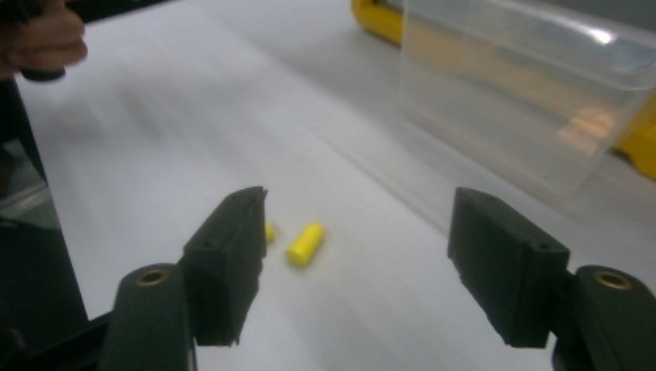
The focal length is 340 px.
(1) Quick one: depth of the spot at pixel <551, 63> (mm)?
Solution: 137mm.
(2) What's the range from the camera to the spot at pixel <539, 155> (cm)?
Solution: 16.5cm.
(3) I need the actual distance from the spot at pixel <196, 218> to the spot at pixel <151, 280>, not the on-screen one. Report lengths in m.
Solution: 0.145m.
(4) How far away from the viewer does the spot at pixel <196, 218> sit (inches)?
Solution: 7.9in.
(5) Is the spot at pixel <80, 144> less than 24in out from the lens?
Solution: Yes.
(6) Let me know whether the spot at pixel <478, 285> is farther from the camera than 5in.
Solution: No.
